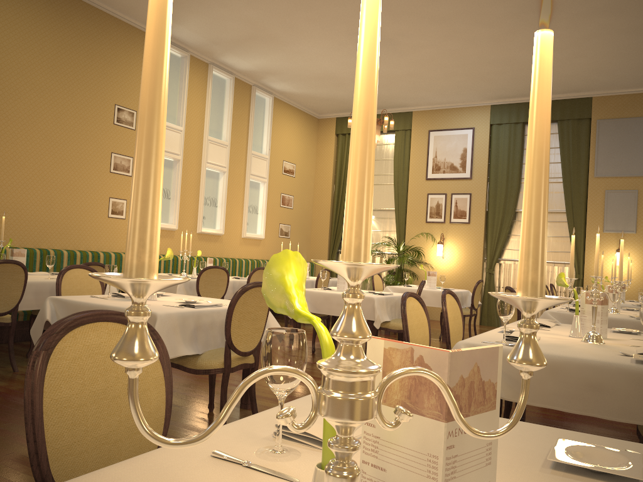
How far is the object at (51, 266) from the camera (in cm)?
544.8
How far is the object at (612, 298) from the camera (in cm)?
586.1
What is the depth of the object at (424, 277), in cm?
892.9
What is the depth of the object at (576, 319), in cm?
329.4
